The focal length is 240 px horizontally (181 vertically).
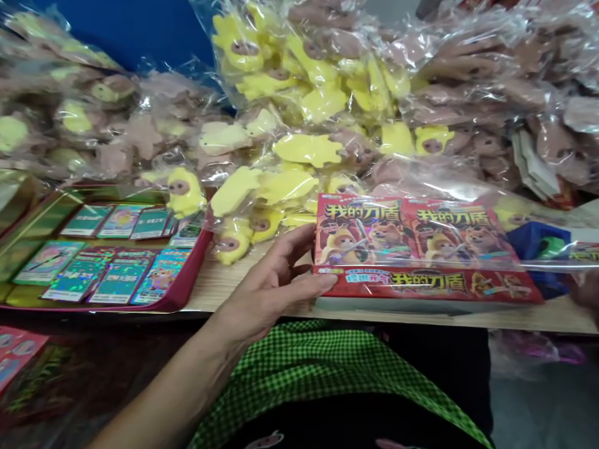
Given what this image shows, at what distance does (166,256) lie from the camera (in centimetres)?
37.8

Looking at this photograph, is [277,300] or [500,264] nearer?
[277,300]

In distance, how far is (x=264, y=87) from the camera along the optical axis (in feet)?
1.285

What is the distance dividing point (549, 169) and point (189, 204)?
622 millimetres

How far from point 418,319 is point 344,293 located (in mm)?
204

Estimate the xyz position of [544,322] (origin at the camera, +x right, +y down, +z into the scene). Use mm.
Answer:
(356, 190, 326)

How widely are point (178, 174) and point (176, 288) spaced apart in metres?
0.227

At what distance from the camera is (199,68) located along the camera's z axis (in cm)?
47.2

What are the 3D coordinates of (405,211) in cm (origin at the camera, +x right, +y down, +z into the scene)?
(12.0, -2.0, 27.1)

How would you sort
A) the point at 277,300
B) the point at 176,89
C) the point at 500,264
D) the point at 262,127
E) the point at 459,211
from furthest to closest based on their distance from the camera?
the point at 176,89 → the point at 262,127 → the point at 459,211 → the point at 500,264 → the point at 277,300

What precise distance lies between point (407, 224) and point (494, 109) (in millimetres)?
395

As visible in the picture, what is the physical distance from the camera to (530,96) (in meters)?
0.373

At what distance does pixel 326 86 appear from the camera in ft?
1.283

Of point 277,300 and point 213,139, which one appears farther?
point 213,139

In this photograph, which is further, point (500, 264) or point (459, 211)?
point (459, 211)

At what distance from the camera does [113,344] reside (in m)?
0.395

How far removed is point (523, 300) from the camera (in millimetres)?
203

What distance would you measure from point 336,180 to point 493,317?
1.167 ft

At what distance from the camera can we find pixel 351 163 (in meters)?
0.423

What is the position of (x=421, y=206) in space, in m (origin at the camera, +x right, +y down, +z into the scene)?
(0.142, -0.027, 0.278)

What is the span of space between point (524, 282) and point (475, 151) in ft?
1.317

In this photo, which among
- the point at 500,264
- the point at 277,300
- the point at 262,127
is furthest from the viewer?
the point at 262,127

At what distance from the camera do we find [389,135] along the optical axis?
43.5 cm
